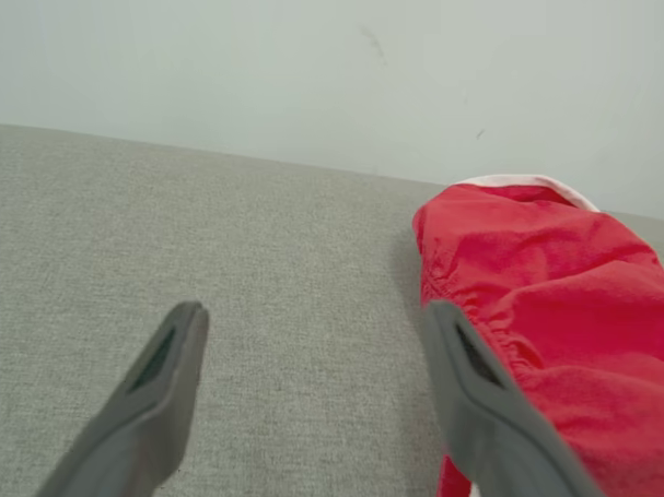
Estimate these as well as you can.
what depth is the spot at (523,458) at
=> 0.071 m
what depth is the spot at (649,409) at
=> 0.179 m
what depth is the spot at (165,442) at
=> 0.077 m
